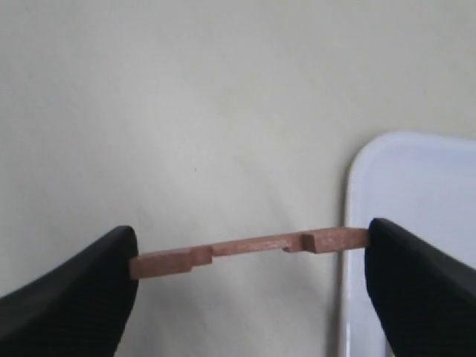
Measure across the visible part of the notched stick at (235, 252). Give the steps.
Physical size ≈ 7.2 cm
Endpoints: (129, 268), (366, 234)
Size in pixels = √((366 − 129)² + (268 − 234)²) = 239 px
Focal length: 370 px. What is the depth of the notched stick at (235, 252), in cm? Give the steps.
Distance from the camera = focal length × physical size / size in pixels = 370 × 7.2 / 239 = 11.1 cm
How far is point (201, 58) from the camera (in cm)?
20.1
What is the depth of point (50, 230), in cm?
17.1
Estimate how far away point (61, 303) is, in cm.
7.5
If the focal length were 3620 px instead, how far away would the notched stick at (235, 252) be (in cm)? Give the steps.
Distance from the camera = focal length × physical size / size in pixels = 3620 × 7.2 / 239 = 109.1 cm
